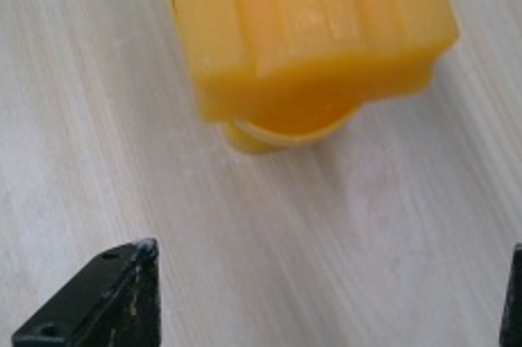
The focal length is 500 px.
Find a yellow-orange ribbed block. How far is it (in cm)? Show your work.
Position in the image: (314, 37)
Opposite edges: (187, 56), (434, 56)
Size in pixels = 434 - 187 = 247 px
Physical size ≈ 6.4 cm
Depth = focal length × physical size / size in pixels = 500 × 6.4 / 247 = 13.0 cm
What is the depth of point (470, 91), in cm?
22.0
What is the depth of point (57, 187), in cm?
20.2
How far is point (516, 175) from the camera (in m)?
0.212
